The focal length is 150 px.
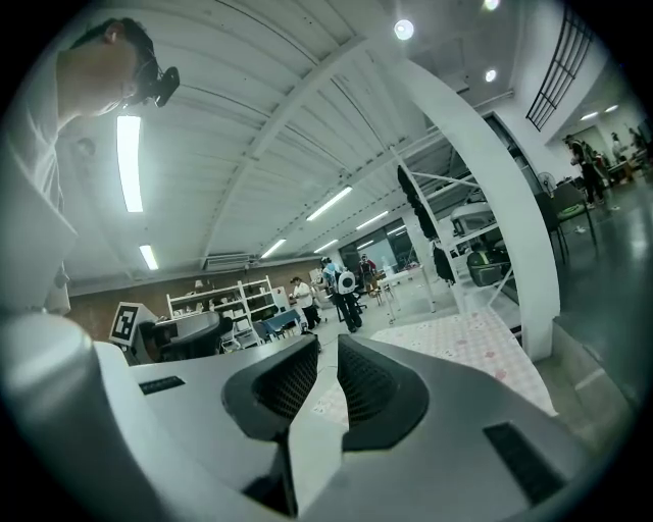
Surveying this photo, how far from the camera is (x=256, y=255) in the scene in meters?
4.734

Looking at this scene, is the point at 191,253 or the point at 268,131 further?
the point at 191,253

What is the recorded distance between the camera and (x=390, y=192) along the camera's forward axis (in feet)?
13.291

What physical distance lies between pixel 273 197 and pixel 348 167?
1513mm

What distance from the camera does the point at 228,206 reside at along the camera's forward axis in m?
2.184

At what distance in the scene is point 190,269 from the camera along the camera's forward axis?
3.649 meters

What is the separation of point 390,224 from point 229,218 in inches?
181.97

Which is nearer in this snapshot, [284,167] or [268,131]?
[268,131]

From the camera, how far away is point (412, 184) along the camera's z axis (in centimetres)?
110.7

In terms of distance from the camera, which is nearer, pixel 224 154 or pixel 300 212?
pixel 224 154

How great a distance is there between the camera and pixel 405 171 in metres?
1.128

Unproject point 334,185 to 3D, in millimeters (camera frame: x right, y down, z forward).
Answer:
(174, -1607, 3020)

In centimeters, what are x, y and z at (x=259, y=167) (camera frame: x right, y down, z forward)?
(-96.3, -137.1, 193.6)

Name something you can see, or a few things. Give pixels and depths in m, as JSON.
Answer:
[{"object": "cloth", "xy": [459, 342], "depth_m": 0.471}]

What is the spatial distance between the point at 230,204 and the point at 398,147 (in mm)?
3085

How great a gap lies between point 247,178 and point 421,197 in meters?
2.307

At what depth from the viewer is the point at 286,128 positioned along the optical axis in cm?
150.5

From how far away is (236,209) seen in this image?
257.8cm
